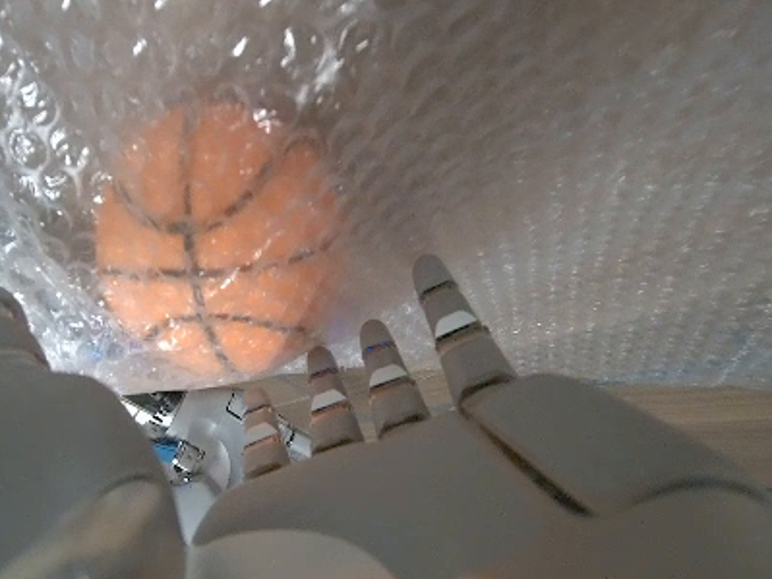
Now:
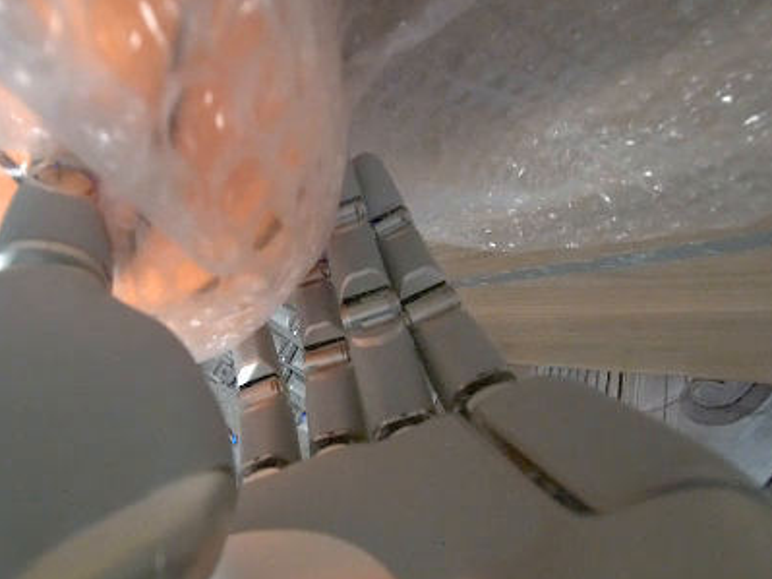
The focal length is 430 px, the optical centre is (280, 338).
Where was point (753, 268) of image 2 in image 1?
[721, 385]
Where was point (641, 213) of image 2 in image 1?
[616, 346]
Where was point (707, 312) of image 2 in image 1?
[697, 423]
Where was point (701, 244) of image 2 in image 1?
[672, 368]
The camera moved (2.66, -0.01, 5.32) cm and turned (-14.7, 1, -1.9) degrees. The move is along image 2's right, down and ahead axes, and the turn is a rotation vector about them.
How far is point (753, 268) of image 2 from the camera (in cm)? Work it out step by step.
Match in image 1: (721, 385)
Lens distortion: small
Corrected for the turn = (721, 385) rotated by (14.7, -1, 1.9) degrees = (706, 289)
Parallax in x = 706 - 753 = -47 px
Pixels from centre = 706 - 280 = 426 px
Depth = (focal length · move right - pixels from centre · move ahead) / parallax = (430 · 2.66 - 426 · 5.32) / (-47) = (1143.8 - 2266.32) / (-47) = -1122.52 / (-47) = 23.9 cm
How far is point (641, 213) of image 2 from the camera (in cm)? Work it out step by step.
Match in image 1: (616, 346)
Lens distortion: small, but non-square pixels can throw off triangulation
Estimated depth ≈ 23.3 cm
